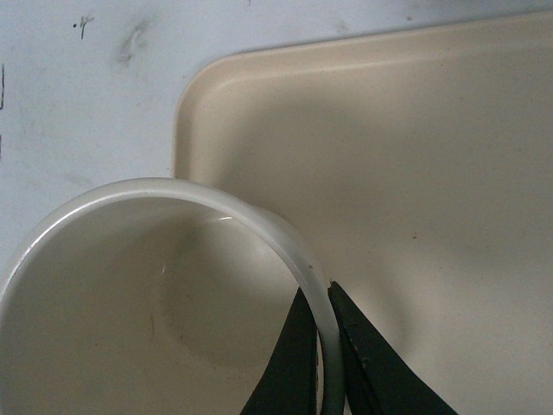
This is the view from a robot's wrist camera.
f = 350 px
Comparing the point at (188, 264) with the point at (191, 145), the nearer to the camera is the point at (188, 264).
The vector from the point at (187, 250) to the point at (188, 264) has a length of 0.3 in.
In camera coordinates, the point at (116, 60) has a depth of 8.6 in.
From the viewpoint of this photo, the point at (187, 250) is 6.6 in away.
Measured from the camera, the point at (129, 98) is 8.4 in away.
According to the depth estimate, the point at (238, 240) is 6.5 in from the camera.
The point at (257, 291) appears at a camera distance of 6.3 in.
